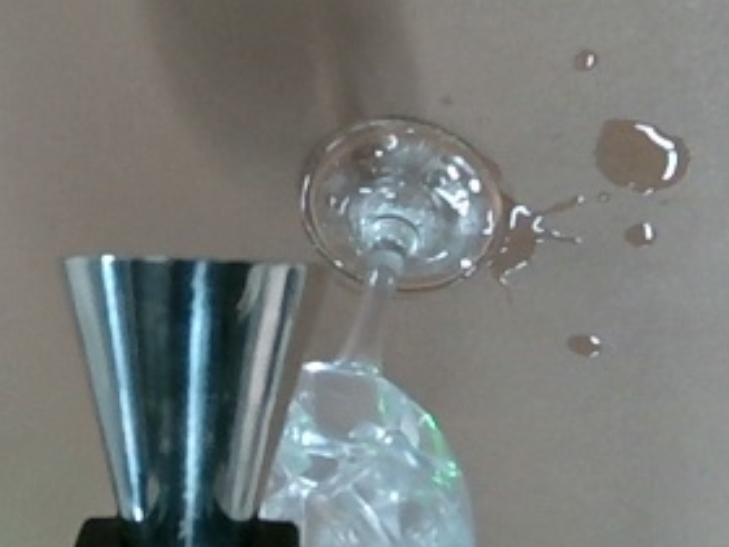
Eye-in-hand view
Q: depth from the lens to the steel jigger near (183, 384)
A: ~0.133 m
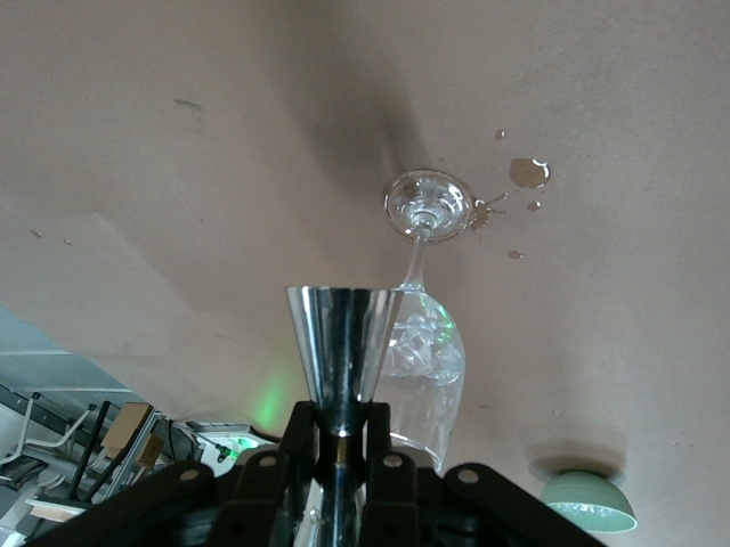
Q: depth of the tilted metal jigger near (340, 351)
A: ~0.136 m
